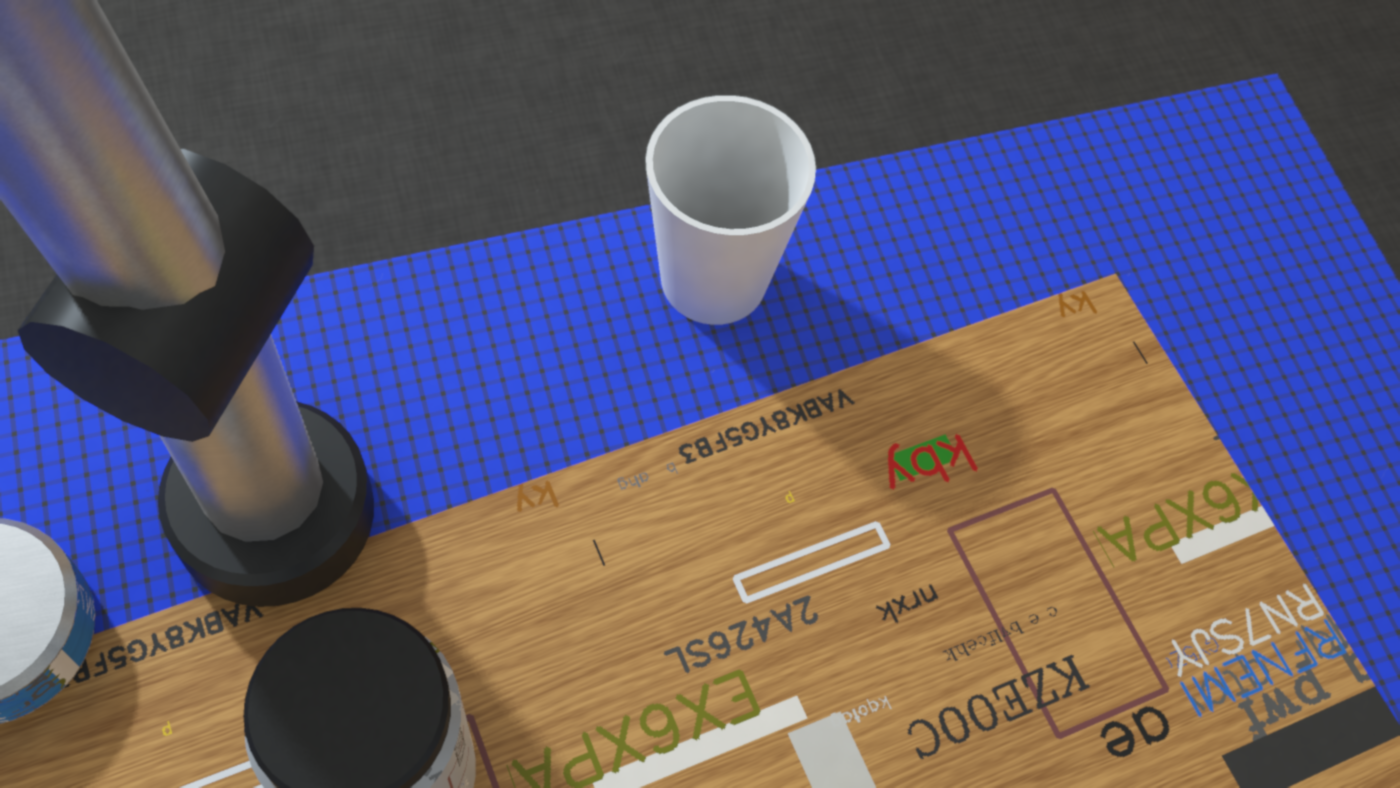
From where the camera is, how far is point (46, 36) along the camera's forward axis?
1.276 feet

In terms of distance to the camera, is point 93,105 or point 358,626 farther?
point 358,626

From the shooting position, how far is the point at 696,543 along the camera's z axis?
70.4 centimetres

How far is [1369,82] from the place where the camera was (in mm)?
1740

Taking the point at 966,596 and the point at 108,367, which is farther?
the point at 966,596

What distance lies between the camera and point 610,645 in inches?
26.69

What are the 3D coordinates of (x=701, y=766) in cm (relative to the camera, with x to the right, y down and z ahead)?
(0.1, 16.3, 65.6)

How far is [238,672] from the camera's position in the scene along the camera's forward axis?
66.0 cm

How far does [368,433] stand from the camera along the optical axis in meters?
0.719

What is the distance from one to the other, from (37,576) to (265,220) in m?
0.231

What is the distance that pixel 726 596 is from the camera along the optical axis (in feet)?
2.272

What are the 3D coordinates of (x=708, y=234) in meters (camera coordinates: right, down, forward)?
(0.004, -0.071, 0.669)

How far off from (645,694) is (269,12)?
1.237 metres

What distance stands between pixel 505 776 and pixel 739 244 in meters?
0.256

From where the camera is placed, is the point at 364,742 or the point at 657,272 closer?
the point at 364,742

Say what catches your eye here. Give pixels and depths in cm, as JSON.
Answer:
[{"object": "jar", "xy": [356, 708], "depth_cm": 54.2}]

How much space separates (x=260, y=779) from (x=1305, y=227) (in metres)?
0.604

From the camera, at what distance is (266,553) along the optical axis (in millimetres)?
650
